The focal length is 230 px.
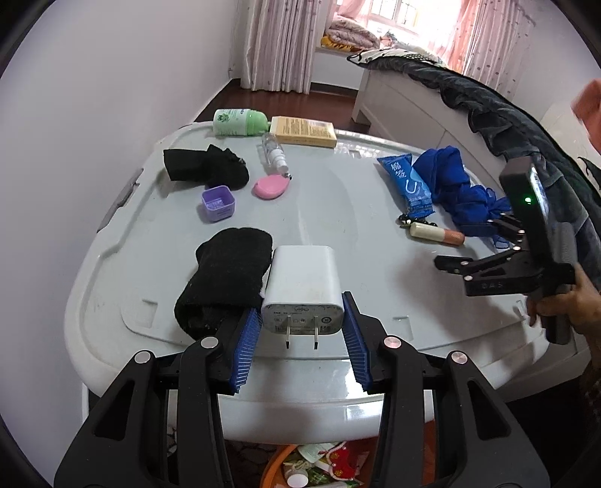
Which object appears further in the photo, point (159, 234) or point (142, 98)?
point (142, 98)

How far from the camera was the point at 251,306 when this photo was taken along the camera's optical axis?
10.1 centimetres

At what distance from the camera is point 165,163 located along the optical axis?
228mm

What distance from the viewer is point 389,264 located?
0.234 metres

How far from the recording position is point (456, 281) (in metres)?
0.231

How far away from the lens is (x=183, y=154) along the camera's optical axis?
0.241 m

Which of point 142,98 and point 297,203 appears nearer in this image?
point 297,203

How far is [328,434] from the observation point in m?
0.125

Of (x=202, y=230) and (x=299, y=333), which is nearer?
(x=299, y=333)

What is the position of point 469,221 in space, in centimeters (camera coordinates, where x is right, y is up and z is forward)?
(23.8, 3.2, 26.8)

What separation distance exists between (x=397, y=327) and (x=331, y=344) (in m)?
0.065

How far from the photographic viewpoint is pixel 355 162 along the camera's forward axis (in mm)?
347

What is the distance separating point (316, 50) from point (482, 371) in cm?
217.6

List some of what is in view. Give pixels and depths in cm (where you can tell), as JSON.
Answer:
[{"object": "orange bin", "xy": [308, 466]}, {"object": "white charger plug", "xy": [302, 287], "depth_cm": 11.2}, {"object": "grey lid", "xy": [338, 203], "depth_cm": 28.3}, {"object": "black sock", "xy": [225, 274]}]

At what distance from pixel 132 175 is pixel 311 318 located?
0.698 meters

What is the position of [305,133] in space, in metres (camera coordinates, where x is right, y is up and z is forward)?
(0.006, 0.178, 0.345)

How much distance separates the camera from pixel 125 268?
0.596ft

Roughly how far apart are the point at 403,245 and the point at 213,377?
24.6 cm
